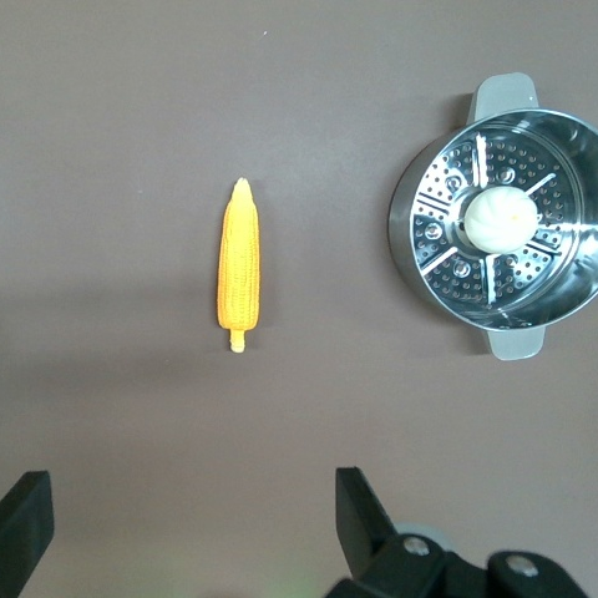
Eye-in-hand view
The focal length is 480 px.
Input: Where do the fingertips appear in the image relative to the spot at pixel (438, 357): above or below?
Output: below
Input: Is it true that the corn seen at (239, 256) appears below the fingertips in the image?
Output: no
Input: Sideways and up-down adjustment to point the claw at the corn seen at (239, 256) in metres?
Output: right by 0.029 / up by 0.065
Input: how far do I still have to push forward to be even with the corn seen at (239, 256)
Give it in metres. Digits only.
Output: 0.410
